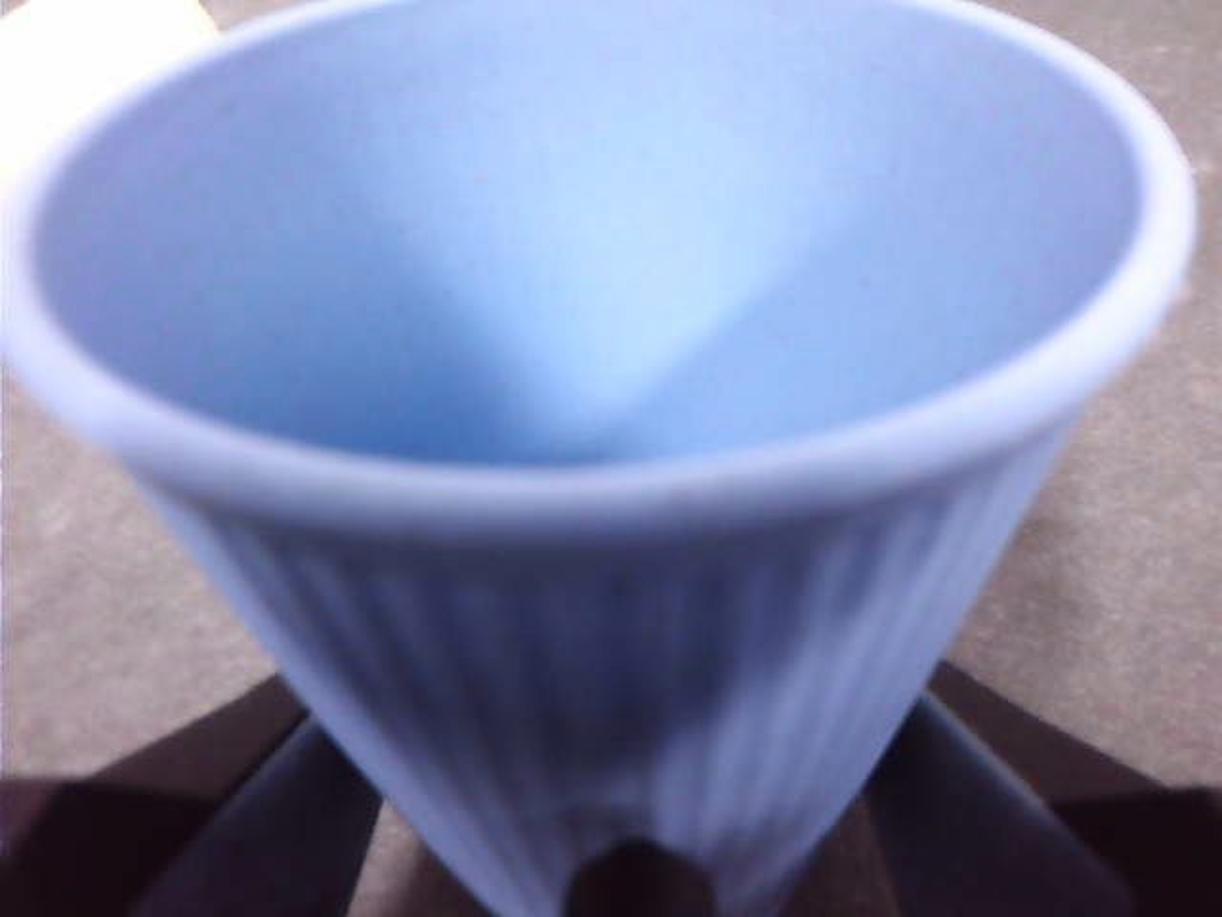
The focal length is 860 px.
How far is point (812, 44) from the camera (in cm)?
8.7
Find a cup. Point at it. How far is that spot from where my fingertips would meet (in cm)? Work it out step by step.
Where the fingertips would meet: pixel (625, 622), depth ≈ 13.4 cm
Cup: pixel (611, 384), depth ≈ 11.6 cm
Forward = object depth − fingertip depth = 11.6 − 13.4 = -1.8 cm
Right of the fingertips ≈ -0.2 cm
Down from the fingertips ≈ -3.6 cm
Distance = √(forward² + right² + down²) = √((-1.8)² + (-0.2)² + (-3.6)²) = 4.0 cm
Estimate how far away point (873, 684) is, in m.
0.066
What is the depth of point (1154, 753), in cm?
14.3
